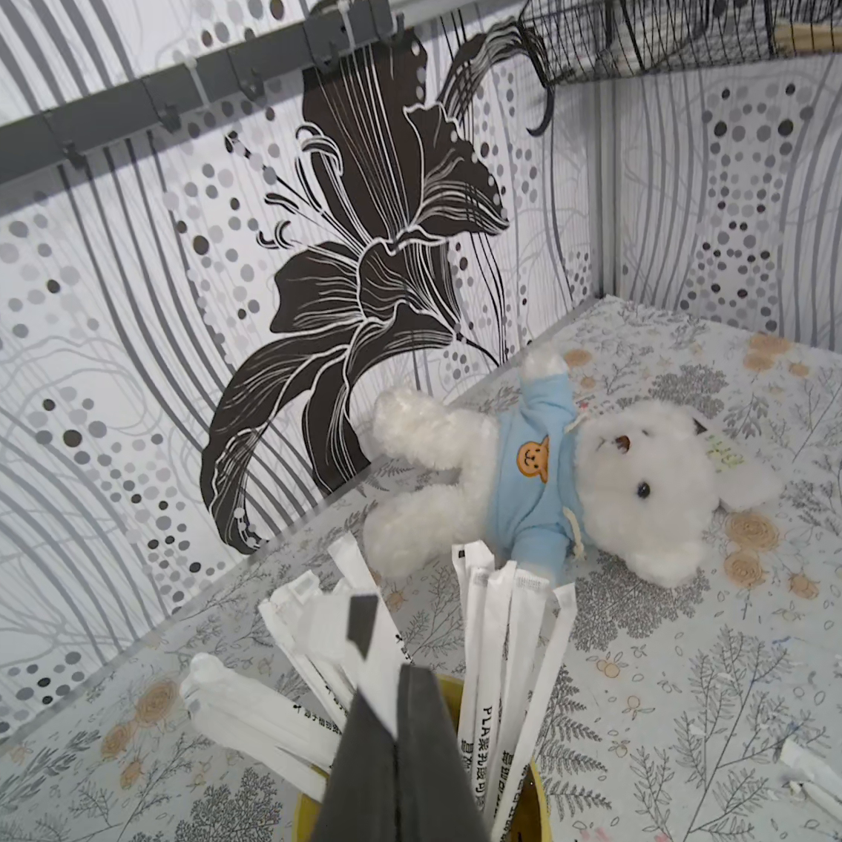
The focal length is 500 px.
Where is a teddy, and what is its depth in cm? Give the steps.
Pixel: (566, 481)
Edges: (403, 459), (714, 474)
Size in pixels = sqrt((714 - 403)^2 + (474 - 459)^2) = 311 px
Actual size: about 27.3 cm
Depth = focal length * actual size / size in pixels = 500 * 27.3 / 311 = 43.9 cm
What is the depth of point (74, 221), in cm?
40.4
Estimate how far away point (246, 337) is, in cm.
52.3
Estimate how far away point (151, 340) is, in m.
0.470
